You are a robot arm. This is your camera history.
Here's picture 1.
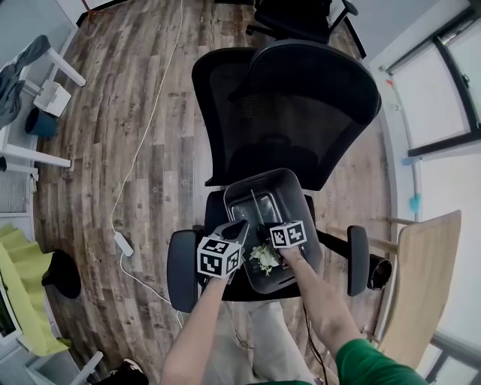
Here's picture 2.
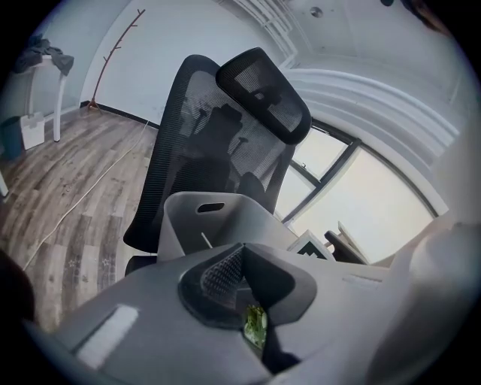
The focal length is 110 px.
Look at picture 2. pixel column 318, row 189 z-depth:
142.0 centimeters
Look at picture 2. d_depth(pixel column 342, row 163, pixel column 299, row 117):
88.5 centimeters
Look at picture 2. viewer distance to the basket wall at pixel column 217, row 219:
29.4 centimeters
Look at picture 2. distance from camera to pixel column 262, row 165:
38.6 centimeters
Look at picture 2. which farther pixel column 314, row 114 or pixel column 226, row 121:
Pixel column 314, row 114
